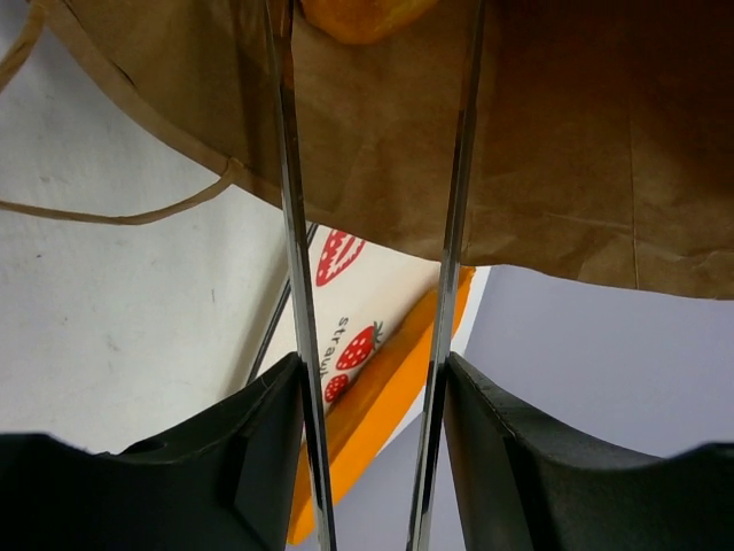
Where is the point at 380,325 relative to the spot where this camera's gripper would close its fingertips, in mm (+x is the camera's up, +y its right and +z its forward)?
(-24, 5, 292)

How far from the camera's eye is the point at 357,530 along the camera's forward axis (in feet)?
1.944

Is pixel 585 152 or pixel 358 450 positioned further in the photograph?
pixel 358 450

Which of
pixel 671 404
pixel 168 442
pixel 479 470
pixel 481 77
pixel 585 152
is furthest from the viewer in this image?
pixel 671 404

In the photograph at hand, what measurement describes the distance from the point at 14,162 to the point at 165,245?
0.236ft

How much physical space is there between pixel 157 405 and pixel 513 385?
1.944 feet

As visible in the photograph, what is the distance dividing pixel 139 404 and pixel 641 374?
58.3 cm

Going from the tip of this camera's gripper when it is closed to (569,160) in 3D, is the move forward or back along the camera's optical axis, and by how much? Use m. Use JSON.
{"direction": "forward", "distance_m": 0.025}

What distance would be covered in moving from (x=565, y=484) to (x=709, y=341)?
588 mm

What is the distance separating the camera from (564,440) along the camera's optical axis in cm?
7.4

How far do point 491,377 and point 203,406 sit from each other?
0.559m

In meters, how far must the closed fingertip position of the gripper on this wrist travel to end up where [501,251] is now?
0.066

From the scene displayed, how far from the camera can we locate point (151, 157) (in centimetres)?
19.6

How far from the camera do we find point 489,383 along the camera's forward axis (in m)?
0.107

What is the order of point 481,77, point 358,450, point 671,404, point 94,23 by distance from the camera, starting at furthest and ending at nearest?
point 671,404
point 358,450
point 481,77
point 94,23

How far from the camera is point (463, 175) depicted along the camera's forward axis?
191mm

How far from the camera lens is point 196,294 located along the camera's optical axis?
9.89 inches

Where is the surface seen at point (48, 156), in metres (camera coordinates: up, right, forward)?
(0.047, -0.122, 0.166)

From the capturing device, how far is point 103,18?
141 millimetres

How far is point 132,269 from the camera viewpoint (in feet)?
0.702

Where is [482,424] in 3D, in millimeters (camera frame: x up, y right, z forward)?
(-28, 21, 90)

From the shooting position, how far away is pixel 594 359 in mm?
620

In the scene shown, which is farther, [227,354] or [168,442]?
[227,354]

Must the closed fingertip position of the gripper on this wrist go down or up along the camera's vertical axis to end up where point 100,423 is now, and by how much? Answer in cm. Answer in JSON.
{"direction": "down", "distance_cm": 5.8}

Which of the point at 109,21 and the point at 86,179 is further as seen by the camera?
the point at 86,179

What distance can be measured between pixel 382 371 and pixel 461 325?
0.855 feet

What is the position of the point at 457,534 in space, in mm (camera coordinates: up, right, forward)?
(-343, 110, 610)
